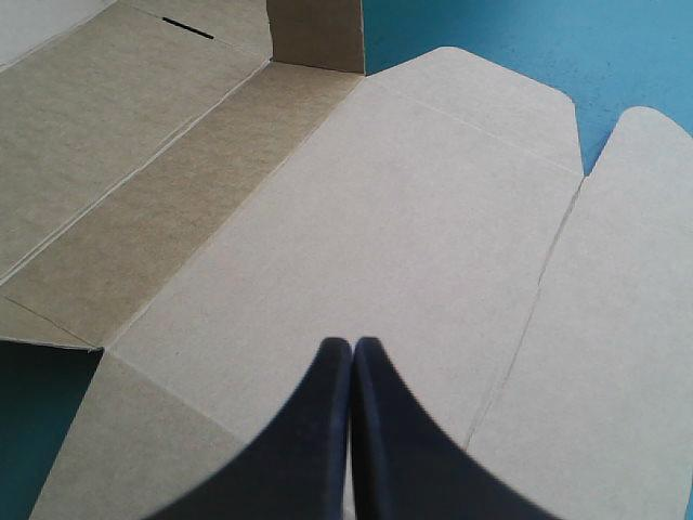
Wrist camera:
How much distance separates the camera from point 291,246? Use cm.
Point 291,246 sits about 34.0 cm away.
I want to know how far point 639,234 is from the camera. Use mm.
Maybe 360 mm.
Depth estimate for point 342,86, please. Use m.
0.445 m or so.
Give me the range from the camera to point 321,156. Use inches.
It's 15.4 in away.
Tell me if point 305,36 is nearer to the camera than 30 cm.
no
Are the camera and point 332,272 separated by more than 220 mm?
yes
